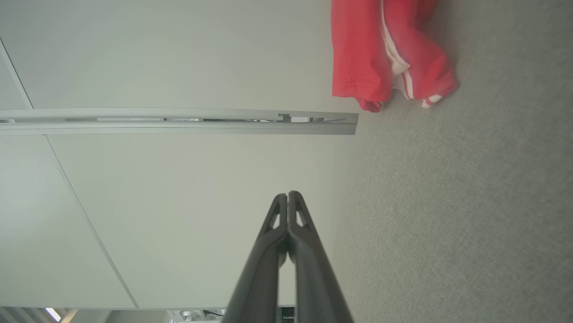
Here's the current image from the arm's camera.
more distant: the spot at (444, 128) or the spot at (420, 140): The spot at (420, 140)
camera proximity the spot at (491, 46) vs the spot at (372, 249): The spot at (491, 46)
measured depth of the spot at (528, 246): 11.4 cm
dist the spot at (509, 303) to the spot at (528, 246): 3.9 cm
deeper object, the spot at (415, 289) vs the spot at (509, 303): The spot at (415, 289)
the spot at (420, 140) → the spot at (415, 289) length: 14.4 cm
